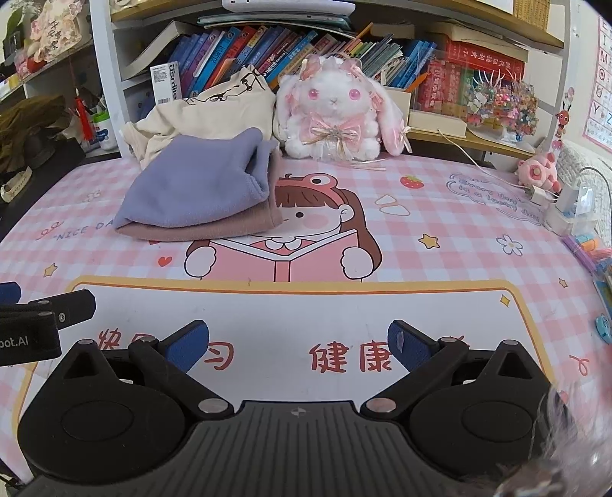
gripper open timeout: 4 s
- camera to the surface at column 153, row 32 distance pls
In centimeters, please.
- 51.5 cm
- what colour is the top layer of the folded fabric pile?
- The top layer is a greyish lavender-blue.
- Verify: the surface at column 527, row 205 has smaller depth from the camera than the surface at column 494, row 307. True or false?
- false
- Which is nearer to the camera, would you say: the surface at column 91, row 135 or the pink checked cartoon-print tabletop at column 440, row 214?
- the pink checked cartoon-print tabletop at column 440, row 214
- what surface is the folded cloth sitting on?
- It's on a tabletop with a pink checked cartoon print.
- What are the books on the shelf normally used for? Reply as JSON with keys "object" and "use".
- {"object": "books", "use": "reading"}
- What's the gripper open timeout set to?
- 4 s
